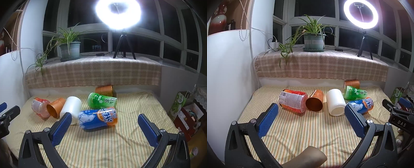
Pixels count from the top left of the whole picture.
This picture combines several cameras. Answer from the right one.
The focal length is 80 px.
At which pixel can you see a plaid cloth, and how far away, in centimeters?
(321, 66), 41.2 centimeters

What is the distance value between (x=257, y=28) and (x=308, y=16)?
1.160 feet

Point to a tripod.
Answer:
(361, 14)

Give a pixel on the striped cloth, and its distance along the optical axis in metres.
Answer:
(310, 129), 0.240 metres

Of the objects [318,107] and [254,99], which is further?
[254,99]

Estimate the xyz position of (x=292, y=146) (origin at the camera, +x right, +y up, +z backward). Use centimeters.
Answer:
(-5.5, -19.6, -18.1)

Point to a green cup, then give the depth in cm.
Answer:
(355, 92), 33.5 cm

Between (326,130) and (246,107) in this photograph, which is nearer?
(326,130)

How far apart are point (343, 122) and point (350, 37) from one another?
119.5 cm

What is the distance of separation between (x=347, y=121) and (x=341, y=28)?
3.868ft

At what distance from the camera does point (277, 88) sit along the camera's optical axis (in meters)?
0.461

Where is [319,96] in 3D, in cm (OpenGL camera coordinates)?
(3.6, -5.7, -30.7)

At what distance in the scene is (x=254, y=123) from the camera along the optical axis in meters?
0.055

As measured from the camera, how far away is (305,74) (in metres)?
0.434

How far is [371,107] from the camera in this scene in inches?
10.06

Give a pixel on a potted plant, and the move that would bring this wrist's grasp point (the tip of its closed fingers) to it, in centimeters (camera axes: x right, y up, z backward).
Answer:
(313, 41), offset (1.8, 28.2, -30.7)

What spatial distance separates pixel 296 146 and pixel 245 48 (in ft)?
1.763

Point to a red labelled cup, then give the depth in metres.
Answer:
[292, 101], 0.273 metres

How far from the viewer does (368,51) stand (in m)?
1.041

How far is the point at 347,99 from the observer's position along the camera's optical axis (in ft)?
1.218

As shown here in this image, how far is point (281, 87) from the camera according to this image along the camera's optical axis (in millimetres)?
469

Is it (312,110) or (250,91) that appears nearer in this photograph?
(312,110)

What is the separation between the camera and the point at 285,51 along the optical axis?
1.153 feet
